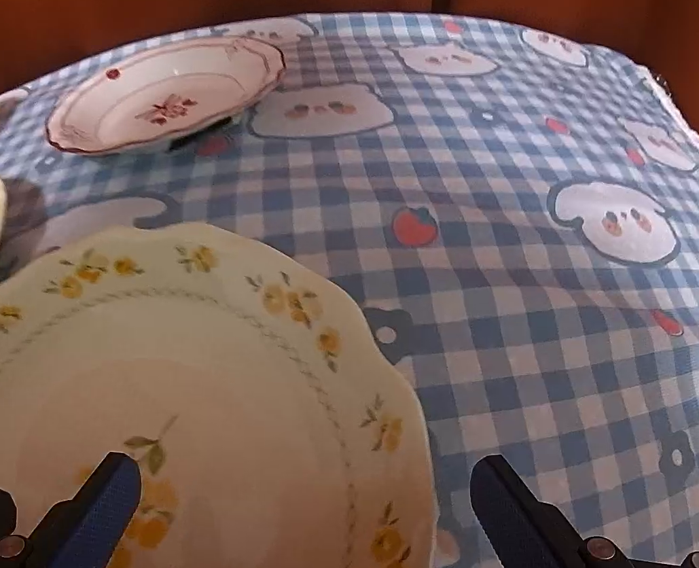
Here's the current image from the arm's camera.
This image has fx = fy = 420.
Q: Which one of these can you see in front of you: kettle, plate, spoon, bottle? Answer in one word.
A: Plate
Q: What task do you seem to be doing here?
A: I seem to be handling dishes on a table, perhaps picking up or arranging plates.
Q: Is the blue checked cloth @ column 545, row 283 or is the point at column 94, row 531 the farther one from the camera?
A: blue checked cloth @ column 545, row 283
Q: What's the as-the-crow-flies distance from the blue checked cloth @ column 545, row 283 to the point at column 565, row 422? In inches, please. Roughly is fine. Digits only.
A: 3
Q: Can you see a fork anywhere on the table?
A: No, no fork is visible.
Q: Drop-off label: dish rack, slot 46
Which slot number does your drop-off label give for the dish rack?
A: The label gives slot 46.
